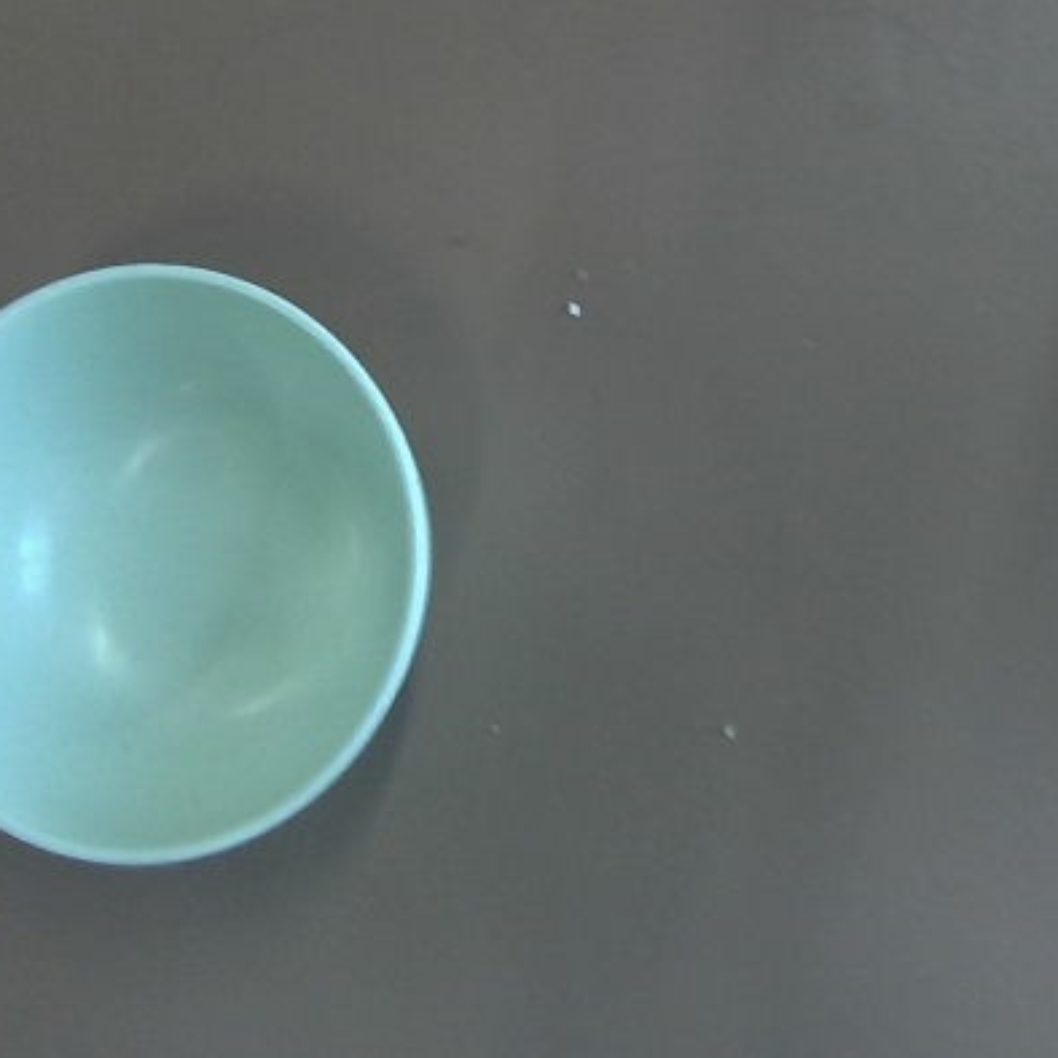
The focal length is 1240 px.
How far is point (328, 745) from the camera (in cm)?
29.7
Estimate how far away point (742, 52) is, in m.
0.34
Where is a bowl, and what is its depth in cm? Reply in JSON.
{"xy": [149, 543], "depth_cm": 33.4}
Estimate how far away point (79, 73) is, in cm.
35.6
